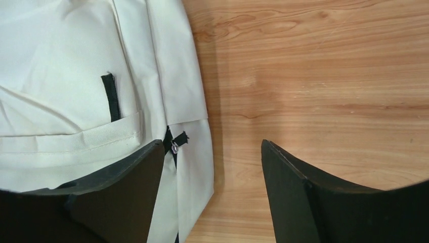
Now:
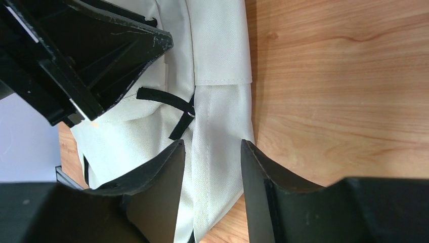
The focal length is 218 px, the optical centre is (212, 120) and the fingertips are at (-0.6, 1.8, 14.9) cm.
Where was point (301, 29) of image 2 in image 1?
[220, 107]
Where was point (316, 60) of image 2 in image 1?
[230, 125]
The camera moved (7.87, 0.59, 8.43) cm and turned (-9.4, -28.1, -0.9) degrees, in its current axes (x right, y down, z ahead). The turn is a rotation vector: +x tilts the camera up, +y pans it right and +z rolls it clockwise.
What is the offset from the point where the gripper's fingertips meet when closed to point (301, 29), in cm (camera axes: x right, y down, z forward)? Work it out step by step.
Same point in image 1: (220, 107)
Lens distortion: small
With the camera's turn undone = (220, 107) rotated by (9.4, 28.1, 0.9) degrees = (342, 66)
Shift in x = 342 - 301 = 41 px
Pixels from centre = 342 - 212 = 130 px
Depth = (focal length · move right - pixels from centre · move ahead) / shift = (218 · 7.87 - 130 · 8.43) / 41 = (1715.66 - 1095.9) / 41 = 619.76 / 41 = 15.1 cm
Right of the camera ≈ 6.3 cm
Down from the camera ≈ -6.4 cm
Offset = (right, down, depth) - fingertips = (6.3, -6.4, 15.1) - (-0.6, 1.8, 14.9) = (6.9, -8.2, 0.2) cm
Between the fingers? no
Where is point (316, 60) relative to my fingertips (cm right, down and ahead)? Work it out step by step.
Same point in image 1: (230, 125)
Lens distortion: small
With the camera's turn undone = (230, 125) rotated by (9.4, 28.1, 0.9) degrees = (354, 87)
Shift in x = 354 - 316 = 38 px
Pixels from centre = 354 - 212 = 142 px
Depth = (focal length · move right - pixels from centre · move ahead) / shift = (218 · 7.87 - 142 · 8.43) / 38 = (1715.66 - 1197.06) / 38 = 518.6 / 38 = 13.6 cm
Right of the camera = (x - centre x) · depth / focal length = (316 - 212) · 13.6 / 218 = 6.5 cm
Down from the camera = (y - centre y) · depth / focal length = (60 - 120) · 13.6 / 218 = -3.7 cm
Offset = (right, down, depth) - fingertips = (6.5, -3.7, 13.6) - (-0.6, 1.8, 14.9) = (7.1, -5.5, -1.3) cm
Between the fingers? no
